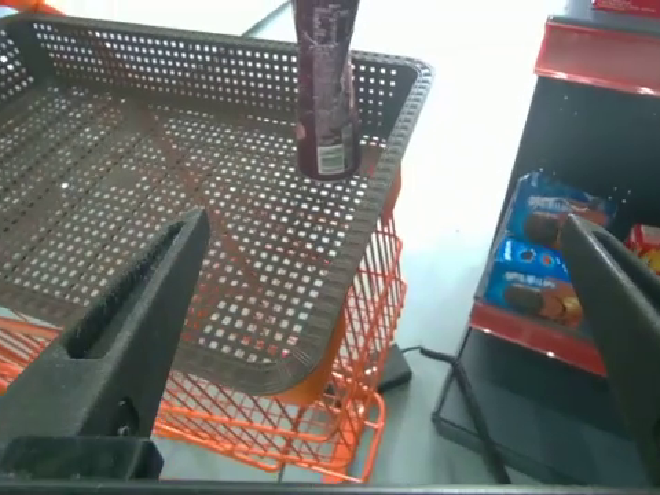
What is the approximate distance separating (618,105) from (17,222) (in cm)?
74.0

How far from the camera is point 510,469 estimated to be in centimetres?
92.0

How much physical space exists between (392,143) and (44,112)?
452 mm

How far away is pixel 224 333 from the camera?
1.134 feet

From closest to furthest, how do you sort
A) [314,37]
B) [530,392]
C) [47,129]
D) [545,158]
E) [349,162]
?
[314,37]
[349,162]
[47,129]
[545,158]
[530,392]

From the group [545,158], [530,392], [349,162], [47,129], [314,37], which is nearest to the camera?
[314,37]

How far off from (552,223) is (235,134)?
0.482 metres

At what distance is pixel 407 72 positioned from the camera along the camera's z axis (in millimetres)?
440

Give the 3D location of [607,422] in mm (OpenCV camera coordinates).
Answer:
(577, 365, 902)

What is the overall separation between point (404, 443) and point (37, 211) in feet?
2.832

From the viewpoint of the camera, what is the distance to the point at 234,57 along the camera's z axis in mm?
494

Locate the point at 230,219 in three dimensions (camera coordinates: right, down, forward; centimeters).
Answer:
(-9.1, -2.6, 42.0)

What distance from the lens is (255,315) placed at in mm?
352

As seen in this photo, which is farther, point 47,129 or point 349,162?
point 47,129

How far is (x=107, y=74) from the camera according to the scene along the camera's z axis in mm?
563

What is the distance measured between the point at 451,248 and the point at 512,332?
2.399ft

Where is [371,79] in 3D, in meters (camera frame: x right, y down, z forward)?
(0.044, -0.172, 0.461)

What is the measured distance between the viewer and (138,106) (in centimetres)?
55.1

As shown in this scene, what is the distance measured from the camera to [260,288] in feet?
1.213

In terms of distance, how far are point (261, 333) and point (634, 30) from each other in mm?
365

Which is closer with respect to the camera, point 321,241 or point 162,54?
point 321,241

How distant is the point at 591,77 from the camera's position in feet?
1.156

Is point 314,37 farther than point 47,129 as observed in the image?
No
